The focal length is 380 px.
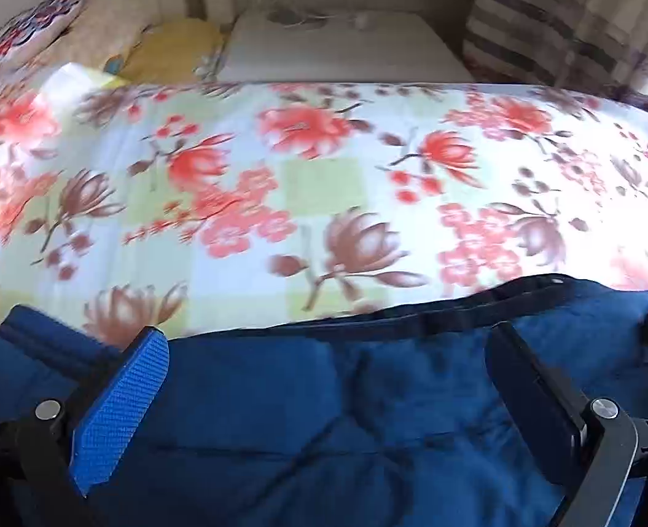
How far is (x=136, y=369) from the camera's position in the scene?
9.4 cm

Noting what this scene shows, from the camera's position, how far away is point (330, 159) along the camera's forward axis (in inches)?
11.02

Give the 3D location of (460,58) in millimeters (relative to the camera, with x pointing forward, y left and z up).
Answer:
(763, -325, 476)

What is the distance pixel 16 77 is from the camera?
281 mm

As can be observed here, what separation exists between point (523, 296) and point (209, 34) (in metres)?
0.884

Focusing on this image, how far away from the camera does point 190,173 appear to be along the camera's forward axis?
0.874 feet

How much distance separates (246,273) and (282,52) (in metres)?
0.637

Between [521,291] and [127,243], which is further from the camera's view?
[127,243]

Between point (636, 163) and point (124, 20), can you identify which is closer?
point (636, 163)

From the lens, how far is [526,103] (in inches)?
14.03

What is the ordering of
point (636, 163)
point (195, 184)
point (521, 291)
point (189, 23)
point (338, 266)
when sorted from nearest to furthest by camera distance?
point (521, 291), point (338, 266), point (195, 184), point (636, 163), point (189, 23)

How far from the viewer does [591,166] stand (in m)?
0.303

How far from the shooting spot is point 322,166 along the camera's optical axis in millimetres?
276

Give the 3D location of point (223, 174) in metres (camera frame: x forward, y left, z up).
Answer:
(0.266, 0.073, 0.064)

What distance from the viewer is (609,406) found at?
64 mm

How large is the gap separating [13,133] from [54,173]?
0.220ft

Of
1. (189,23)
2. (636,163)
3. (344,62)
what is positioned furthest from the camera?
(189,23)

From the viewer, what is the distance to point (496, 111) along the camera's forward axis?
13.32 inches

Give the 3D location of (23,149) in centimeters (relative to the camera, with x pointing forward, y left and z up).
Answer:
(25.6, 27.6, 9.5)

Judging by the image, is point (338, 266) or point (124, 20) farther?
point (124, 20)

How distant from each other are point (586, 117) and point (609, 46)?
0.244m

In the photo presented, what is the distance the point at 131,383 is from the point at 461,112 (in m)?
0.353

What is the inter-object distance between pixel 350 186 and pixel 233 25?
32.24 inches
